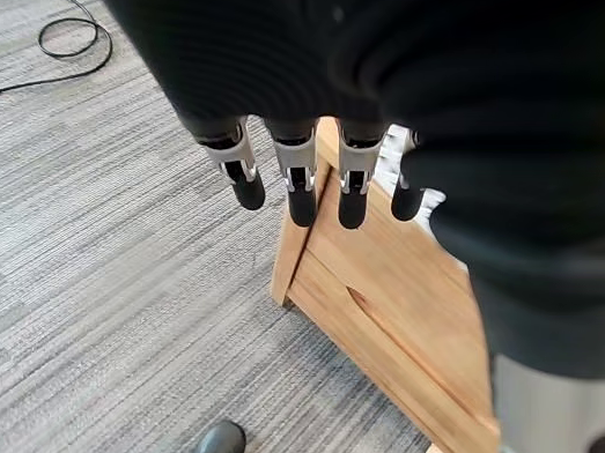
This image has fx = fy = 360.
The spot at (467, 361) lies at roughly 29.0 centimetres from the camera.
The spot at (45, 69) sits 86.6 centimetres from the camera.
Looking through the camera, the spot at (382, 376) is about 51.1 centimetres away.
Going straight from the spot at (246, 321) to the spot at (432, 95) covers 62.5 centimetres.
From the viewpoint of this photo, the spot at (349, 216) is 19.6 centimetres away.
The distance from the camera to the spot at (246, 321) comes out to 64.0 centimetres.
